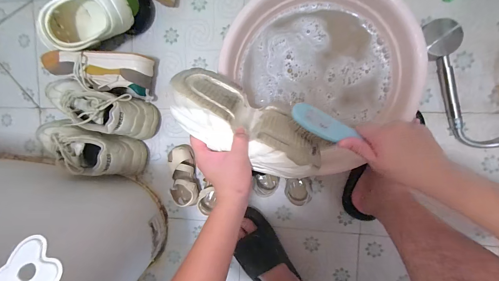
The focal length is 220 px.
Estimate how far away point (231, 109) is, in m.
0.33
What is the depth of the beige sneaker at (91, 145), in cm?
57.2
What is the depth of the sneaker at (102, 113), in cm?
56.0
